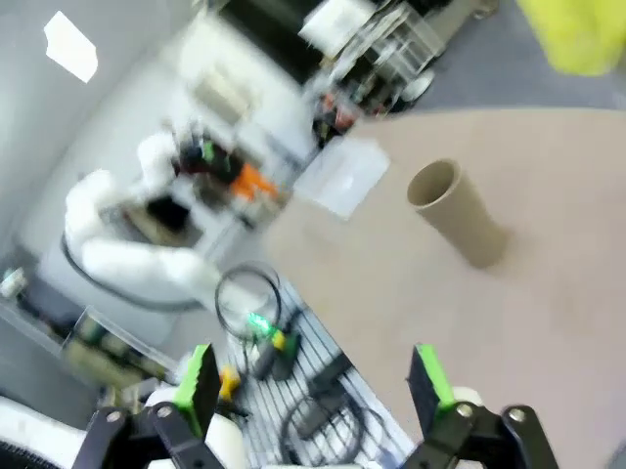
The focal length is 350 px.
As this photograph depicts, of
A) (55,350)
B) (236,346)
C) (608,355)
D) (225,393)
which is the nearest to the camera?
(608,355)

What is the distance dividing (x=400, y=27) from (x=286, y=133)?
1901mm

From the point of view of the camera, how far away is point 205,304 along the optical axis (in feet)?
3.384

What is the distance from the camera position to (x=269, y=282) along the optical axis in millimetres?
1123

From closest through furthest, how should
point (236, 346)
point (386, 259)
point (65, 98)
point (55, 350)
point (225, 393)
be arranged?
point (386, 259) < point (225, 393) < point (236, 346) < point (65, 98) < point (55, 350)

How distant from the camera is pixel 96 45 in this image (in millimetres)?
2252

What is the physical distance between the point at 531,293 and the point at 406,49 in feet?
11.357

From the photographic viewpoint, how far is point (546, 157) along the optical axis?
49.4cm

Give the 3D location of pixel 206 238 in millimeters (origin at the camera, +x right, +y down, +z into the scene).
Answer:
(-1337, -97, 4329)

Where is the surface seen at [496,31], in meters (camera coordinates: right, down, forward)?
(1.753, -2.063, 2.646)

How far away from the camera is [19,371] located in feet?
8.824

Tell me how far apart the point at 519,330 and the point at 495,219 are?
0.663 feet

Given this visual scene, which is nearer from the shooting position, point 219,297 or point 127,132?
point 219,297

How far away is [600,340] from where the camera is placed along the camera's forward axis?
29.5 cm

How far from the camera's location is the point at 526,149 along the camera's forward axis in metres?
0.542

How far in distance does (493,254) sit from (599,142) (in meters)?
0.266

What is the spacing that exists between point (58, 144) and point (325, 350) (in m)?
3.750

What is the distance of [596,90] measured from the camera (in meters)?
1.424

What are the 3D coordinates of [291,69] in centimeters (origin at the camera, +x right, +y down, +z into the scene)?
(-27.0, -221.7, 407.8)

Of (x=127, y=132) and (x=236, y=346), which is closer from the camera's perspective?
(x=236, y=346)

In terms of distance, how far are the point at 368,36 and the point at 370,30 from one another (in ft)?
0.327

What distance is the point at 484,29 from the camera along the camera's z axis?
2.840 metres

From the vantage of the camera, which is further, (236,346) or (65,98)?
(65,98)
